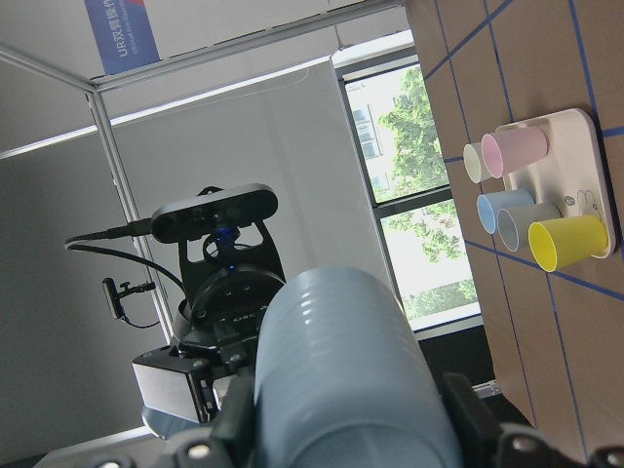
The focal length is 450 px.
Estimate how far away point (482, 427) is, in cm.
11.9
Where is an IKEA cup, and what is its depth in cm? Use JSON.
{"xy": [490, 204], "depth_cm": 85.1}
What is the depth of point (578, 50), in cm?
59.4
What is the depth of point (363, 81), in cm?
229.5
